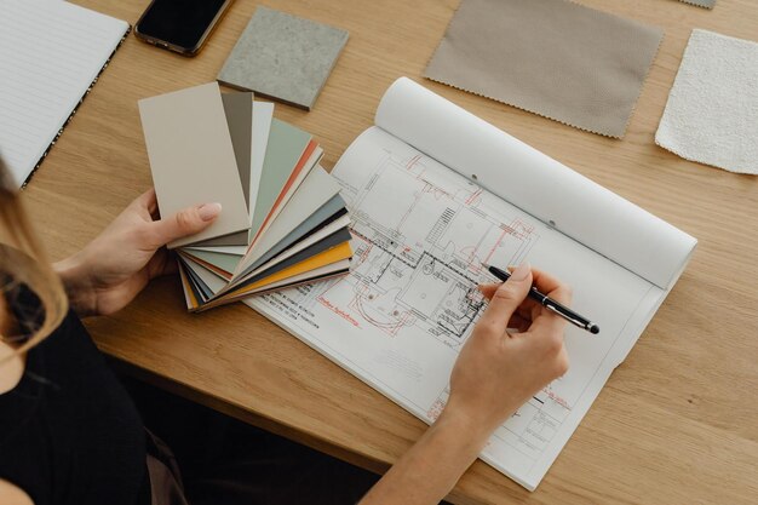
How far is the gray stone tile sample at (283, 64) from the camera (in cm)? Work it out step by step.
Edge pixels: (236, 41), (331, 71)
True span: about 14.2 cm
Span in pixels = sqrt((331 - 236)^2 + (71 - 41)^2) = 100 px
Focal length: about 740 px
Depth = focal length * true span / span in pixels = 740 * 14.2 / 100 = 105.1 cm
